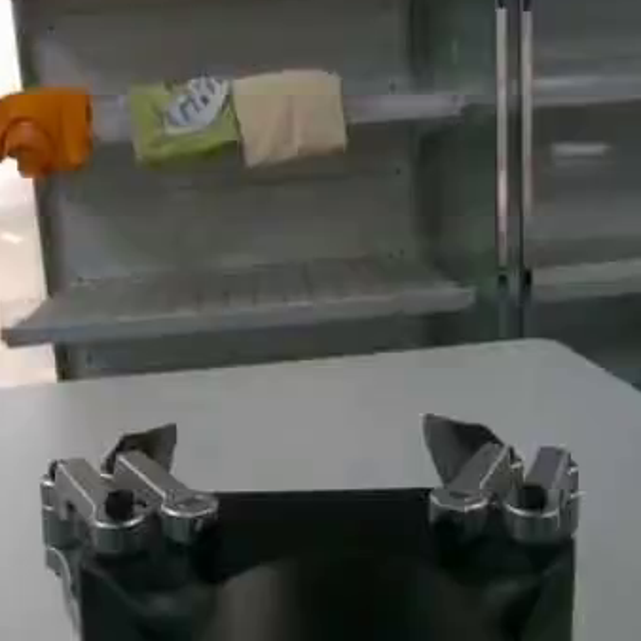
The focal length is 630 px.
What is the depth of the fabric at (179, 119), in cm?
112.8
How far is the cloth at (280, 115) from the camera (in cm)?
112.2
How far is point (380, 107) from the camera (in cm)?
114.6
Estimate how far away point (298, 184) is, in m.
1.513
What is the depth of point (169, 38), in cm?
147.0
